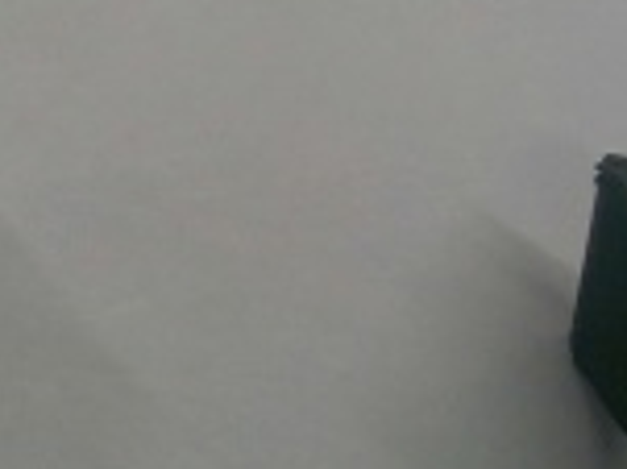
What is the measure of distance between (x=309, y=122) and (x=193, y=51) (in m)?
0.018

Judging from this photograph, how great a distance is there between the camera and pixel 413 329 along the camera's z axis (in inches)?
4.24

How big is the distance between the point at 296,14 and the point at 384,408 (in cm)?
5.3

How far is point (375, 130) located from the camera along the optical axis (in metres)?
0.117

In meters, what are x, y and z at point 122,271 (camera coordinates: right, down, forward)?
(-0.022, 0.004, 0.104)

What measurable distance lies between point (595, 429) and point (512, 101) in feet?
0.136

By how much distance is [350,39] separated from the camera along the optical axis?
4.81 inches

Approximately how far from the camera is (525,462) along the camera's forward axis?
0.104 m

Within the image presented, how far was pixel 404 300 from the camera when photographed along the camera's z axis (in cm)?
10.9

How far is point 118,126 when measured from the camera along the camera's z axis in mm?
112

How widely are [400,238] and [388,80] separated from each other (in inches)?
0.87

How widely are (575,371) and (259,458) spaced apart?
0.037 metres

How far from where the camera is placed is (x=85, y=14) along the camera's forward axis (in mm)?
117

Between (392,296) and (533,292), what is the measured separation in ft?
0.054

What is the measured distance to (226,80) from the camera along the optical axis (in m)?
0.117

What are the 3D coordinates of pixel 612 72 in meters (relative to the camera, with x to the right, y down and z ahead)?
(0.039, -0.022, 0.126)

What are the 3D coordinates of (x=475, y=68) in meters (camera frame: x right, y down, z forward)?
(0.021, -0.022, 0.123)

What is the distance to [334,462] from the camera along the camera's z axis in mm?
101
